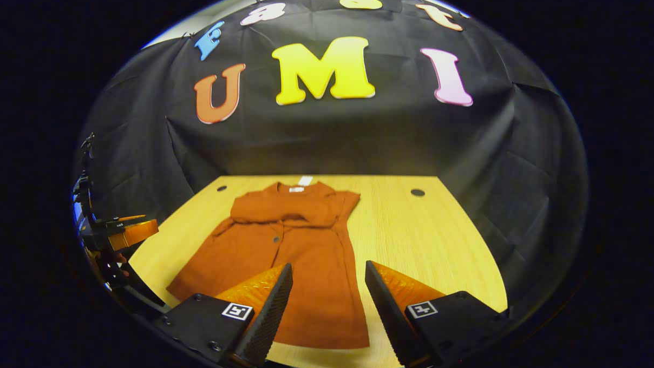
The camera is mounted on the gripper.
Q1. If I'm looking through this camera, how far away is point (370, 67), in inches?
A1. Roughly 19 inches.

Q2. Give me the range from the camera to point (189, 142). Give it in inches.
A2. Roughly 28 inches.

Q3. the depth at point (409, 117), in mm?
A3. Roughly 545 millimetres.

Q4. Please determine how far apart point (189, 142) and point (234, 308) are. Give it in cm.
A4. Roughly 102 centimetres.

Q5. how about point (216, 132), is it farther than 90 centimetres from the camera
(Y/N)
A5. N.

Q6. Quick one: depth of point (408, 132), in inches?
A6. Roughly 23 inches.

